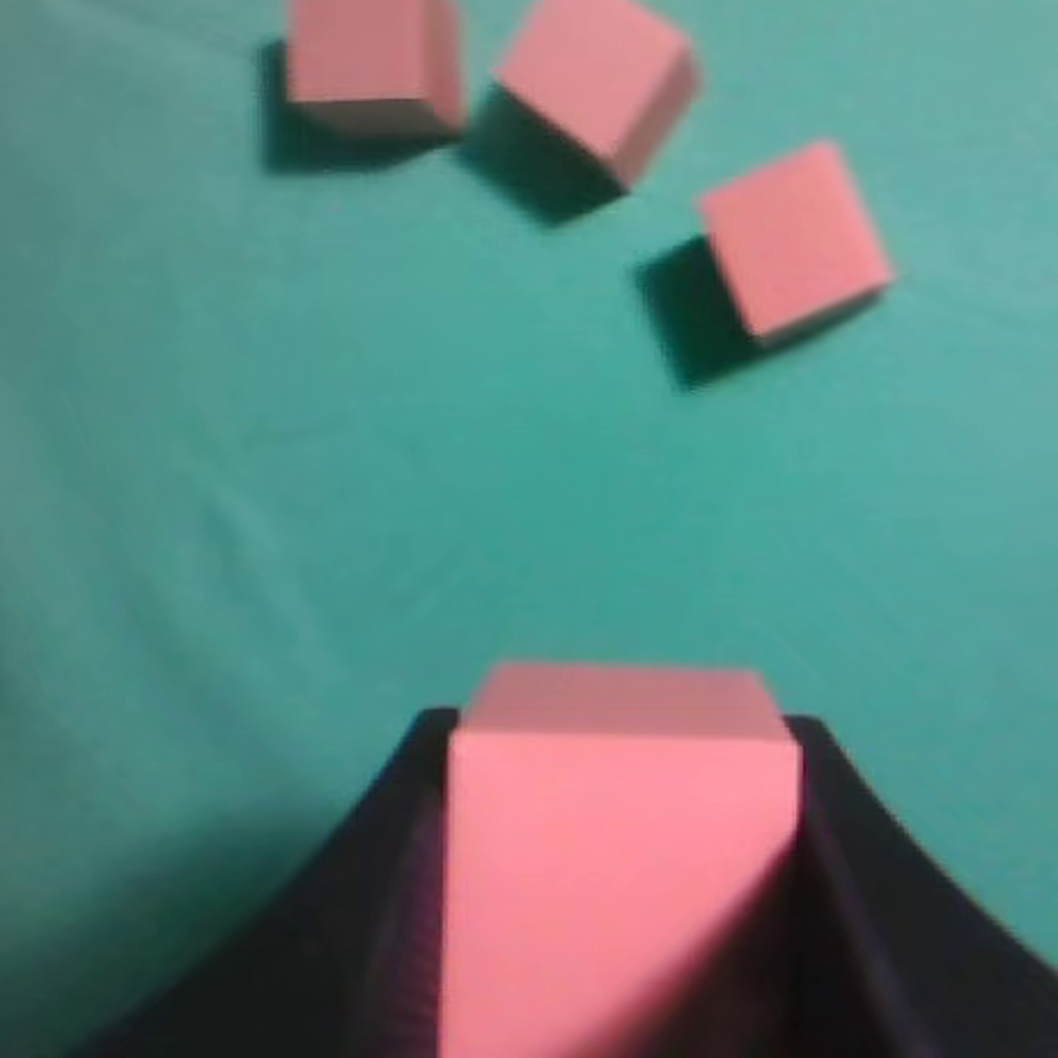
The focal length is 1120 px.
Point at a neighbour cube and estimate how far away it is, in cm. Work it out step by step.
Pixel: (792, 237)
Endpoints: (762, 168), (827, 317)
Size in the image = sqrt((827 - 762)^2 + (317 - 168)^2) = 163 px
Real size ≈ 3.3 cm
Depth = focal length * real size / size in the image = 1120 * 3.3 / 163 = 22.7 cm
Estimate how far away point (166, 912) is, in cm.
28.5
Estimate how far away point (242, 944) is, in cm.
7.7
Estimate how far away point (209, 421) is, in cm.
28.1
